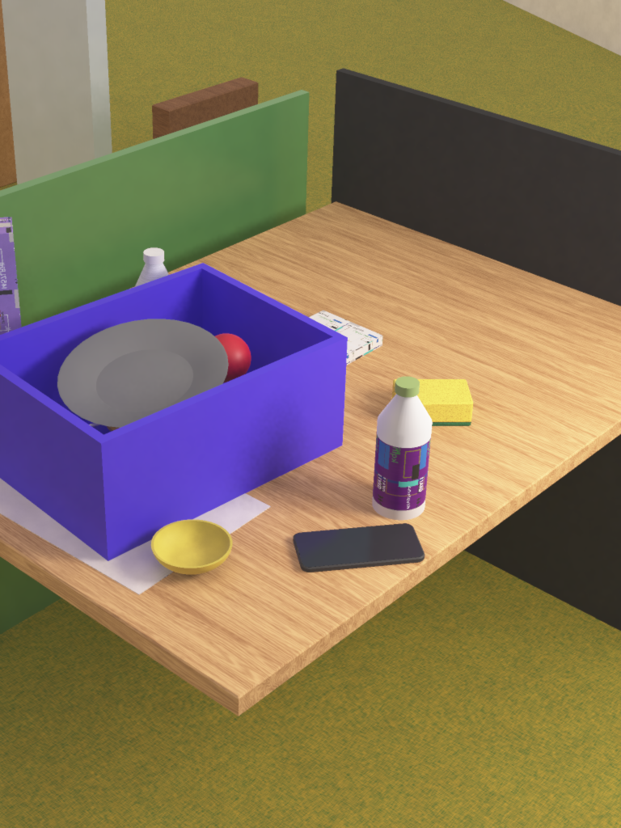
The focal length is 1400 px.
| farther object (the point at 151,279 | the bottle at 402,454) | point at 151,279 |
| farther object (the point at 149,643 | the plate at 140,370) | plate at 140,370 |
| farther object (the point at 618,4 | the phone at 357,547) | point at 618,4 |
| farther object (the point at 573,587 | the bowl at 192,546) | point at 573,587 |
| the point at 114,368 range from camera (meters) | 1.85 |
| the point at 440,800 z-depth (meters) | 2.24 |
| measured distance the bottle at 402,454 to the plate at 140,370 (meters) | 0.37 |
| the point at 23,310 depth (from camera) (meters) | 2.30 |
